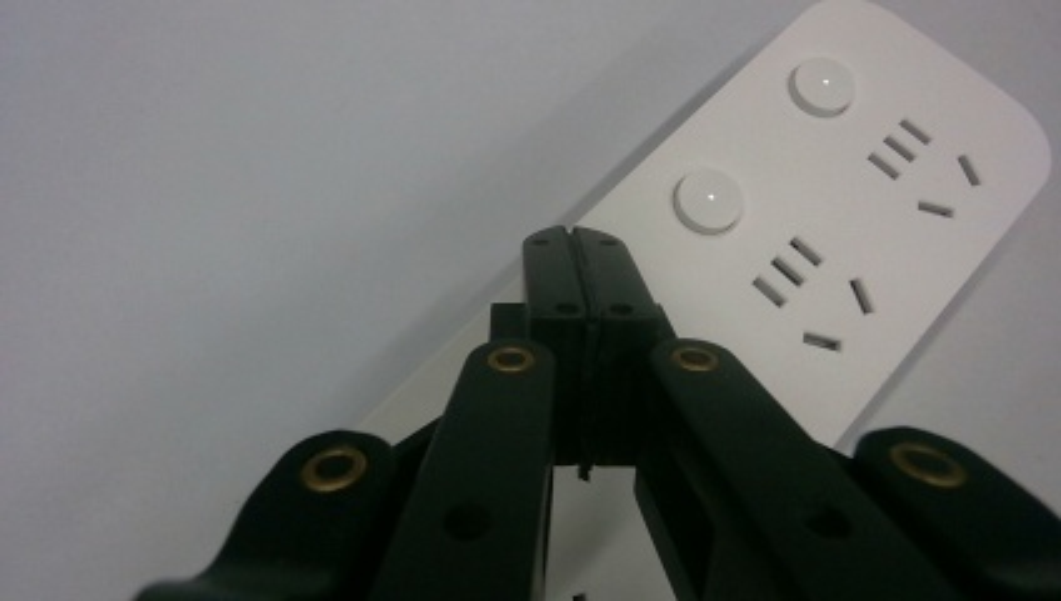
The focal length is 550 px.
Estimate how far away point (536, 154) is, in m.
0.156
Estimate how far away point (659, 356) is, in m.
0.076
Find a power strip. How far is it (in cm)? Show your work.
Location: (817, 211)
Endpoints: (706, 103), (949, 299)
Apparent span = √((949 − 706)² + (299 − 103)²) = 312 px
Actual span ≈ 6.7 cm
Depth = focal length × actual span ÷ apparent span = 550 × 6.7 ÷ 312 = 11.8 cm
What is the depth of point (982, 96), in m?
0.128
